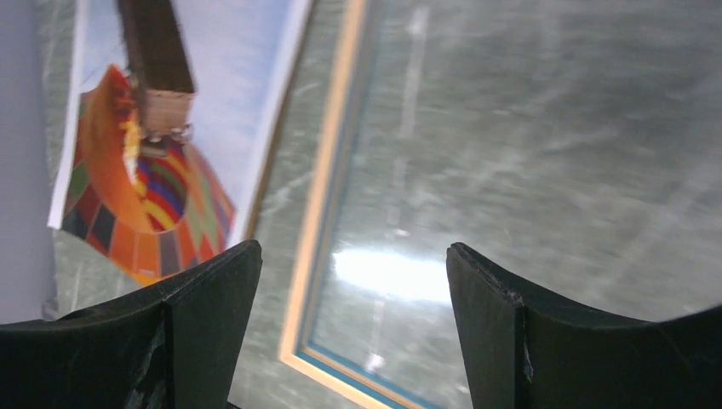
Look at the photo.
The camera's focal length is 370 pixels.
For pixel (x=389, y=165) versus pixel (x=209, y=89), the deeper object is pixel (x=209, y=89).
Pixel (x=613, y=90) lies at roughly 23.7 centimetres from the camera.
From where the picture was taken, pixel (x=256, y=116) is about 35.0 centimetres away.
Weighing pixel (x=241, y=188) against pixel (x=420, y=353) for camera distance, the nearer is pixel (x=420, y=353).
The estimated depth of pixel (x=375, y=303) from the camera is 33.2 centimetres.
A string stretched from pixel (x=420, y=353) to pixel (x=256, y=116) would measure 26.3 centimetres.
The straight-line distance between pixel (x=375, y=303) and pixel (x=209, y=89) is 26.5 centimetres.
